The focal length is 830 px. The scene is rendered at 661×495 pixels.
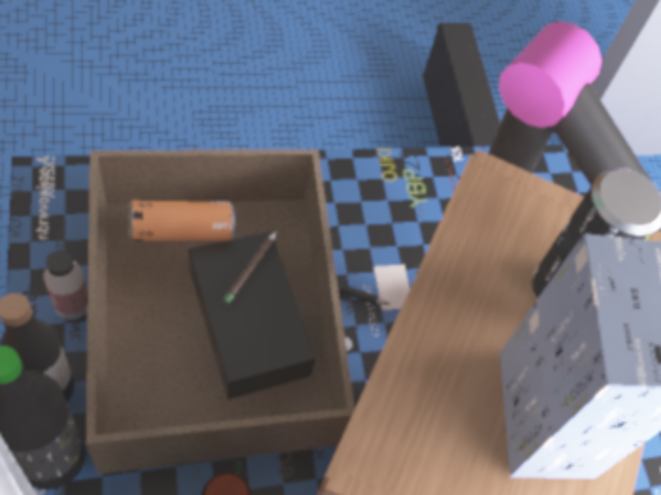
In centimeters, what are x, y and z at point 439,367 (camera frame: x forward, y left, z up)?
(59.8, -7.9, -8.7)

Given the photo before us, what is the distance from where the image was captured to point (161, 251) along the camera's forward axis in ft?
4.074

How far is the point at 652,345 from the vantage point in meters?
0.431

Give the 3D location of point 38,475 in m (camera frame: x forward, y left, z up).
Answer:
(1.010, 0.324, -0.258)

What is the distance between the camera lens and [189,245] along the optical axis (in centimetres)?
125.2

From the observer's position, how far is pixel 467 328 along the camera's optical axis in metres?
0.617

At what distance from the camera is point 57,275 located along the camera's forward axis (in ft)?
3.574

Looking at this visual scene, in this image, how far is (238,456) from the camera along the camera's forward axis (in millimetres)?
1100

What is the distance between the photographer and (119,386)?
113.4cm

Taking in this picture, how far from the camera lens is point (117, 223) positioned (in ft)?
4.125

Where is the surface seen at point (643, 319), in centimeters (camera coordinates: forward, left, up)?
(43.9, -17.1, -4.0)

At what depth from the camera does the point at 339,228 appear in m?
1.300
